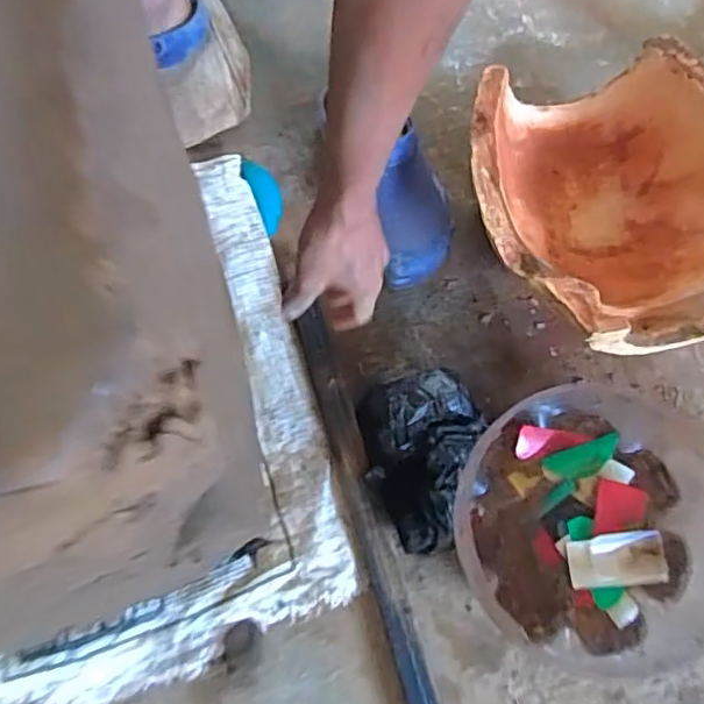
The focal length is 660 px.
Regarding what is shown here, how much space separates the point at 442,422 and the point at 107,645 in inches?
15.10

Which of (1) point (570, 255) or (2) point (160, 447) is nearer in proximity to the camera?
(2) point (160, 447)

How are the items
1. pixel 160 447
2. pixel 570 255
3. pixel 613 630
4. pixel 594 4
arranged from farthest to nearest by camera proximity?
pixel 594 4
pixel 570 255
pixel 613 630
pixel 160 447

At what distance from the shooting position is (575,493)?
67.0 cm

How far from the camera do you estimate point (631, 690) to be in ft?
2.10

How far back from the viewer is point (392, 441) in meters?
0.65

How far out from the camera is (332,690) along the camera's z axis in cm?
65.5

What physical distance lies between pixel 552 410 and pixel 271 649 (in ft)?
1.18

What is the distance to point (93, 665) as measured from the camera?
2.161 feet

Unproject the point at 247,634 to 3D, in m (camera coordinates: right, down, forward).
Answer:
(-0.099, 0.270, 0.664)

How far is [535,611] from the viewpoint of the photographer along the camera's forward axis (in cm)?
64.1

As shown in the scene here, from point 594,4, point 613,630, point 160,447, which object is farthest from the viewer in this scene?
point 594,4

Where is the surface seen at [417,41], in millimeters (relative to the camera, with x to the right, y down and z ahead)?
(36, -169, 349)

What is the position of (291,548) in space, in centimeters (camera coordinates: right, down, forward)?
(-5.8, 19.2, 67.4)

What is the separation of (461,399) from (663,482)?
0.23 metres

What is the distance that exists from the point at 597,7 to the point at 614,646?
801 mm

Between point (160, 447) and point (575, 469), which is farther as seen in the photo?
point (575, 469)

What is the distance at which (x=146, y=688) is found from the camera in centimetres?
65.8

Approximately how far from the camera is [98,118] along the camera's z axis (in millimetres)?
248

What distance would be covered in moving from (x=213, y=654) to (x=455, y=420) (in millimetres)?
321

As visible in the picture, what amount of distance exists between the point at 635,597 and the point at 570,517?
0.09 metres

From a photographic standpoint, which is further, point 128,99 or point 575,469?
point 575,469

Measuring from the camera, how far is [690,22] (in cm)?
84.9
